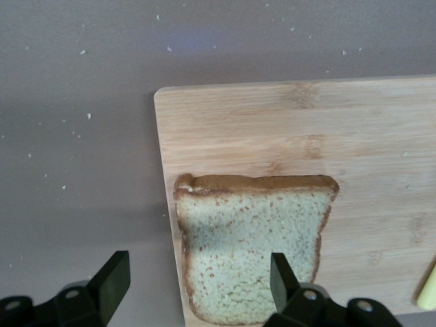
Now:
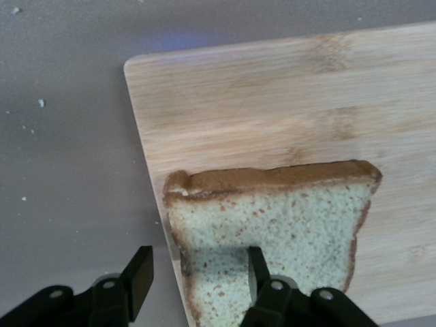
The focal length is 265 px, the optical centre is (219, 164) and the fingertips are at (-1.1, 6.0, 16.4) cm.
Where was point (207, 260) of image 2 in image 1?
[202, 245]
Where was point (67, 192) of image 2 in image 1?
[97, 185]
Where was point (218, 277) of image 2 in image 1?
[210, 260]
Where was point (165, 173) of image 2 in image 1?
[175, 174]
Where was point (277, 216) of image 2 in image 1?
[258, 214]
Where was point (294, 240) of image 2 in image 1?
[271, 234]
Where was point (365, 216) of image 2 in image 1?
[327, 219]
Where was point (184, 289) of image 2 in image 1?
[183, 268]
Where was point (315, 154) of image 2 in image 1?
[291, 169]
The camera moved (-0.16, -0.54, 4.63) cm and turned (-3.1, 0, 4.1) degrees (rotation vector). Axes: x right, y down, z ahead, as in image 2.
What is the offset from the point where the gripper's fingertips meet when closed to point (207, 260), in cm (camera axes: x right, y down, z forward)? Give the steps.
Same point in image 1: (202, 245)
Lens distortion: small
Corrected for the turn = (202, 245) rotated by (3.1, 0, -4.1) degrees = (207, 231)
Disparity in y = 231 - 260 = -29 px
Pixels from centre = 231 - 164 = 67 px
Depth = (focal length * move down - pixels from centre * move ahead) / disparity = (265 * (-0.54) - 67 * 4.63) / (-29) = (-143.1 - 310.21) / (-29) = -453.31 / (-29) = 15.6 cm
Right of the camera = (x - centre x) * depth / focal length = (207 - 219) * 15.6 / 265 = -0.7 cm
Down from the camera = (y - centre y) * depth / focal length = (260 - 164) * 15.6 / 265 = 5.7 cm
Offset = (right, down, depth) - fingertips = (-0.7, 5.7, 15.6) - (-1.1, 6.0, 16.4) = (0.4, -0.3, -0.8) cm
If I closed now, would that point be between the fingertips? yes
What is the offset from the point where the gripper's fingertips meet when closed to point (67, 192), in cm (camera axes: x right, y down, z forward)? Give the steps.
Same point in image 1: (97, 185)
Lens distortion: small
Corrected for the turn = (97, 185) rotated by (3.1, 0, -4.1) degrees = (99, 179)
Disparity in x = 99 - 67 = 32 px
Pixels from centre = 99 - 219 = -120 px
Depth = (focal length * move right - pixels from centre * move ahead) / disparity = (265 * (-0.16) - (-120) * 4.63) / 32 = (-42.4 - (-555.6)) / 32 = 513.2 / 32 = 16.0 cm
Right of the camera = (x - centre x) * depth / focal length = (67 - 219) * 16.0 / 265 = -9.2 cm
Down from the camera = (y - centre y) * depth / focal length = (192 - 164) * 16.0 / 265 = 1.7 cm
Offset = (right, down, depth) - fingertips = (-9.2, 1.7, 16.0) - (-1.1, 6.0, 16.4) = (-8.1, -4.3, -0.4) cm
If I closed now, would that point be between the fingertips? no
